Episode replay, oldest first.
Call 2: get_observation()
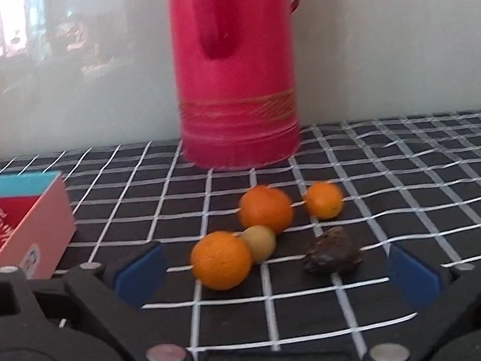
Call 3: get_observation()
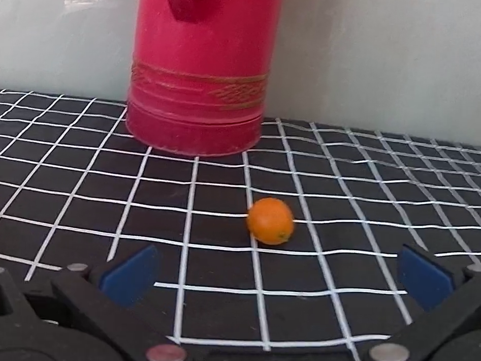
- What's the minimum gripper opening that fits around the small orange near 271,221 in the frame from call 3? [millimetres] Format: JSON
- {"value_mm": 32}
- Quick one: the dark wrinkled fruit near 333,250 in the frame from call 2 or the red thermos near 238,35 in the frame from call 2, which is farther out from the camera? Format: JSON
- {"value": "red thermos"}
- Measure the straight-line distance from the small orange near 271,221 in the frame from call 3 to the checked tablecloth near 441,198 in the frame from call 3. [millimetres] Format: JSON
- {"value_mm": 214}
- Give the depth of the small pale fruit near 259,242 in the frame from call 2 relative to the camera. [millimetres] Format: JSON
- {"value_mm": 253}
